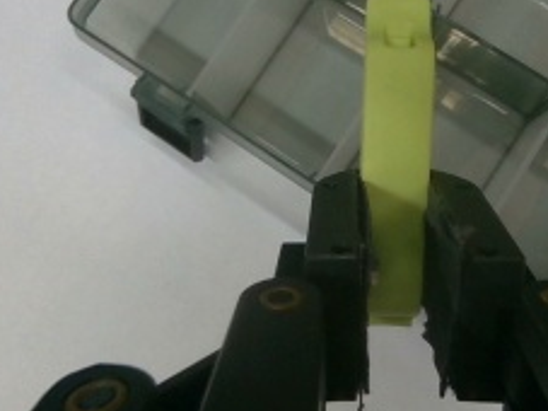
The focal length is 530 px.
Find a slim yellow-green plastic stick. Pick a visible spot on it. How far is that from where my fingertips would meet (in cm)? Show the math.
Where the fingertips would meet: at (381, 218), depth ≈ 11.2 cm
Slim yellow-green plastic stick: at (399, 18), depth ≈ 8.5 cm
Ahead = object depth - fingertip depth = 8.5 - 11.2 = -2.7 cm
Right of the fingertips ≈ 0.1 cm
Down from the fingertips ≈ -3.4 cm
Distance = √(ahead² + right² + down²) = √((-2.7)² + 0.1² + (-3.4)²) = 4.3 cm
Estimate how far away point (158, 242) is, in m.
0.20
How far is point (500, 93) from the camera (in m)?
0.19
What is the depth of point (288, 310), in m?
0.07
